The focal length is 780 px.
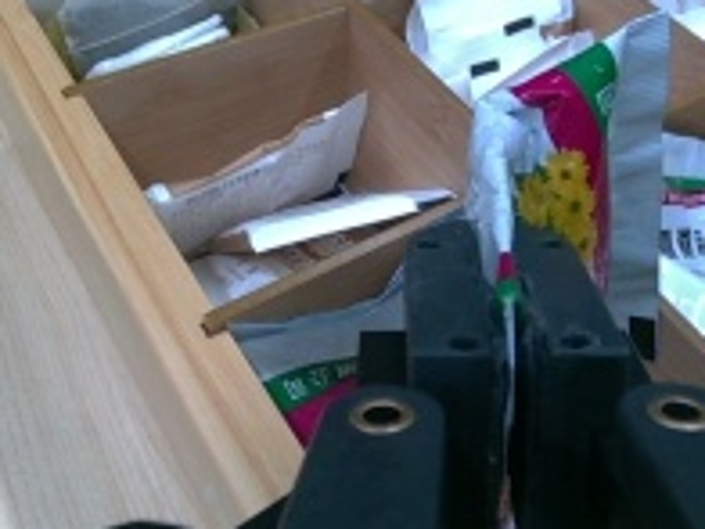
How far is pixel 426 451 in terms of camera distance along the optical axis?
0.064 metres

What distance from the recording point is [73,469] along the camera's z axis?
19.8cm

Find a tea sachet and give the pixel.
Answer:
(573,167)

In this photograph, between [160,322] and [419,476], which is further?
[160,322]

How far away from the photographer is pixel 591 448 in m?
0.075

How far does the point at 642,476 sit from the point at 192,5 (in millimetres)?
201

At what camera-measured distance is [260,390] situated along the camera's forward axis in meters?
0.130

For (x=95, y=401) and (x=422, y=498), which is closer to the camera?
(x=422, y=498)

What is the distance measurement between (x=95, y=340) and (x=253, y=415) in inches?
4.23

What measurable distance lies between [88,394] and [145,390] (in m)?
0.017

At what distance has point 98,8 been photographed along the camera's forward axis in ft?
0.699

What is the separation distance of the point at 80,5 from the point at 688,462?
7.75 inches

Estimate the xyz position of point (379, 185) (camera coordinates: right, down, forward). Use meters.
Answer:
(0.008, -0.022, 0.216)

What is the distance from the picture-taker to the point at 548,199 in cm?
11.8

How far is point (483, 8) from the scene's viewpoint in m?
0.205

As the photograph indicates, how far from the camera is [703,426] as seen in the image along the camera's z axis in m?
0.066

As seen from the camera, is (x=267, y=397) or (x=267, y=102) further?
(x=267, y=102)

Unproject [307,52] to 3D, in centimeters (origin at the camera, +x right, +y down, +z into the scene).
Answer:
(-1.1, -5.3, 19.5)
